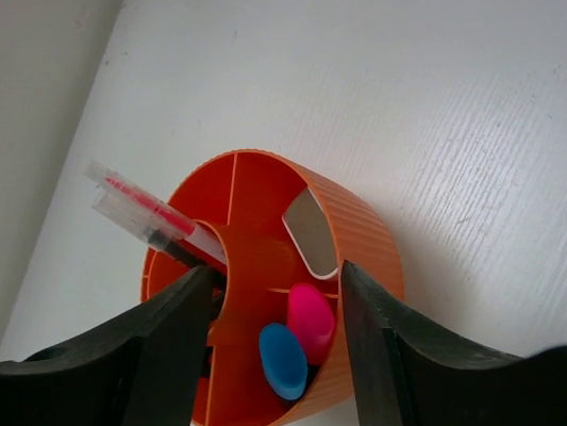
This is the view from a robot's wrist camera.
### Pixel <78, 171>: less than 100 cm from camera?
Yes.

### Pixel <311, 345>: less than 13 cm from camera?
No.

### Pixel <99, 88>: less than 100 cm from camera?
Yes.

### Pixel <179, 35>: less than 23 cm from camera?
No.

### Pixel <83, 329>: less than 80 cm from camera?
Yes.

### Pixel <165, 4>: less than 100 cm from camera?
Yes.

